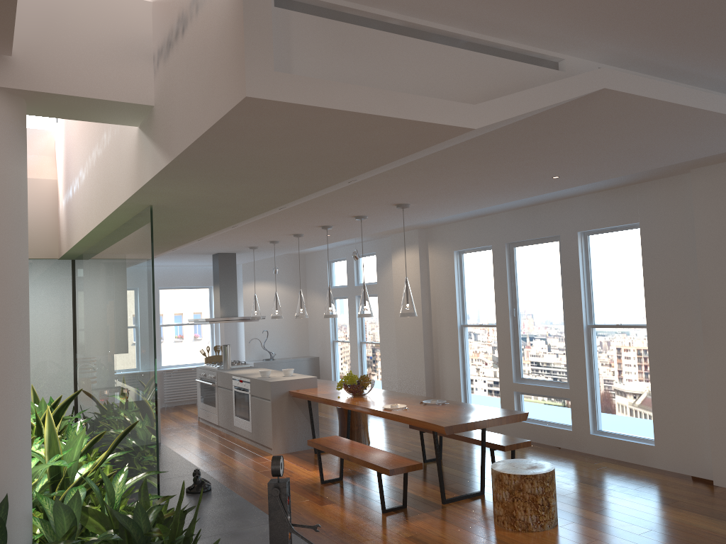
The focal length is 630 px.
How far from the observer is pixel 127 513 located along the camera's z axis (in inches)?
125

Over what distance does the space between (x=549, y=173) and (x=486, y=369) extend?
4067 millimetres

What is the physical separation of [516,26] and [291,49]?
947 mm

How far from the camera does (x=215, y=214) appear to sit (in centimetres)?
399

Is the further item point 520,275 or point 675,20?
point 520,275

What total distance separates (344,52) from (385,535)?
11.6ft

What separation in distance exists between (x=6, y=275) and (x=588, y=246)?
568 cm

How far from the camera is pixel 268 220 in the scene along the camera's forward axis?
6.17 m

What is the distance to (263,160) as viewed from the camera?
262 centimetres

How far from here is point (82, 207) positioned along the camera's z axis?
4863 mm

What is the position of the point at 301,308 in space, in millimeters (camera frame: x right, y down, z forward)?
(-714, 425, 7320)

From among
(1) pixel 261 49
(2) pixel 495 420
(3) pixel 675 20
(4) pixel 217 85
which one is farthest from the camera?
(2) pixel 495 420

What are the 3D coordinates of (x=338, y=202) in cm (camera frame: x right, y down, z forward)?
(-21, -59, 528)

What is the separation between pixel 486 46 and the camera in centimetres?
258

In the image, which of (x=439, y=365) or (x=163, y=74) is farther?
(x=439, y=365)

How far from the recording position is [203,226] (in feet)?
14.8

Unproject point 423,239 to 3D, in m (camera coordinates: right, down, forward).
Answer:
(0.86, -0.47, 8.96)

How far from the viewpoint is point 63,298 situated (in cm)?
653

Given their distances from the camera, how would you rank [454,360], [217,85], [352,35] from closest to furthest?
[217,85] → [352,35] → [454,360]

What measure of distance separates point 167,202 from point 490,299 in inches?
209

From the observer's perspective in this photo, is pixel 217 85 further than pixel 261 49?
Yes

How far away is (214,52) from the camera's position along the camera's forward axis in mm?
2075

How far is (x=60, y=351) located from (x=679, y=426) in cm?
607
